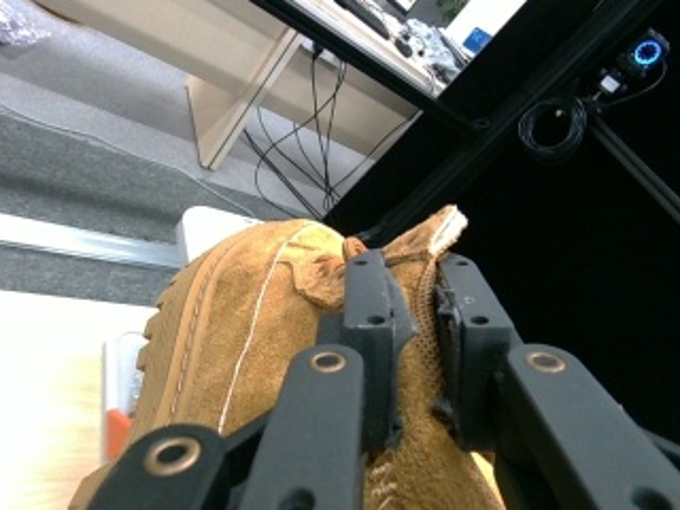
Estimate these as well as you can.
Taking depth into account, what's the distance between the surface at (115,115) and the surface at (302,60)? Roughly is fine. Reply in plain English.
I'd say 68 centimetres.
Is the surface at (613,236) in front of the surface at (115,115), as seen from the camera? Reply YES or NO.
YES
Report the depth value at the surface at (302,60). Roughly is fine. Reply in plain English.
149 centimetres, roughly.
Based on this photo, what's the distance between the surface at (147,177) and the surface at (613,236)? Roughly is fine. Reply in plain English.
Roughly 137 centimetres.
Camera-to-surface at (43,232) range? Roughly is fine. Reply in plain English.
117 centimetres or so.
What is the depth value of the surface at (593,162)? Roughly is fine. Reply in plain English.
It's 109 centimetres away.
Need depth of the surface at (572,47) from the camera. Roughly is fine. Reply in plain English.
It's about 106 centimetres away.
